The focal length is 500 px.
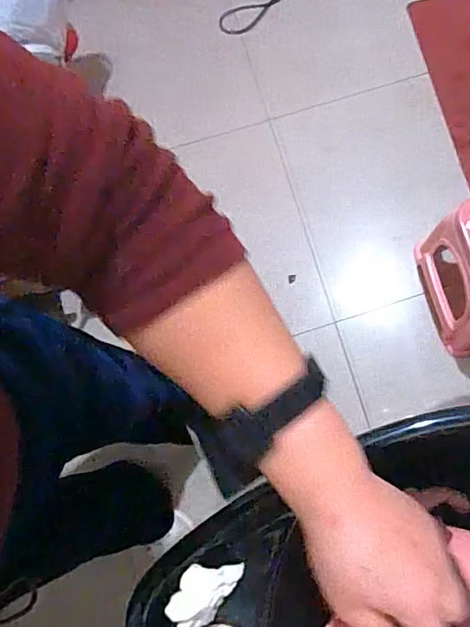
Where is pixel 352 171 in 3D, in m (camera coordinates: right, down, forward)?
(0.362, -0.421, 1.377)

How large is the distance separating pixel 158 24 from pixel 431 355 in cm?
134.8

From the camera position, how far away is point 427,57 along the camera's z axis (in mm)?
1393

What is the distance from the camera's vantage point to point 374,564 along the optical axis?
0.272 m

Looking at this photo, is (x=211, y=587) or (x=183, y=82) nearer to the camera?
(x=211, y=587)

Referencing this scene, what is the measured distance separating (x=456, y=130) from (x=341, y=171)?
1.164 feet

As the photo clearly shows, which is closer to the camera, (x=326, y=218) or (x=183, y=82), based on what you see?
(x=326, y=218)

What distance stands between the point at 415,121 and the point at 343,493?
4.413ft

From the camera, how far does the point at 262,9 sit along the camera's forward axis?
153.0cm

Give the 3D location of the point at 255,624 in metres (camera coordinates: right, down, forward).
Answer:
(0.030, 0.278, 0.471)

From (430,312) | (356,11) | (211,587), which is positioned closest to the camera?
(211,587)

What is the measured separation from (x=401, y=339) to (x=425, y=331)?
64 millimetres

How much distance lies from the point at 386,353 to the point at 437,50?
0.957 metres

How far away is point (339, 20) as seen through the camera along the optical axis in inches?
62.60

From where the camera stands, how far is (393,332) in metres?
1.219

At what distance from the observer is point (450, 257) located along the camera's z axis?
1.248 meters

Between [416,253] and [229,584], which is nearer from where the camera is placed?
[229,584]

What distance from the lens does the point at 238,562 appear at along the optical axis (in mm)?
477

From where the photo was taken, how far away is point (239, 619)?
1.558ft

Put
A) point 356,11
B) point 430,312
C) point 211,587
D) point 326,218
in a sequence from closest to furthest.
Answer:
point 211,587 < point 430,312 < point 326,218 < point 356,11

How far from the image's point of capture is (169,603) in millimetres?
449

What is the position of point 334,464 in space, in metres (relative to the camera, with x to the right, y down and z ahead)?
(0.063, 0.086, 0.287)

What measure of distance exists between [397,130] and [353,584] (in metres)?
1.354
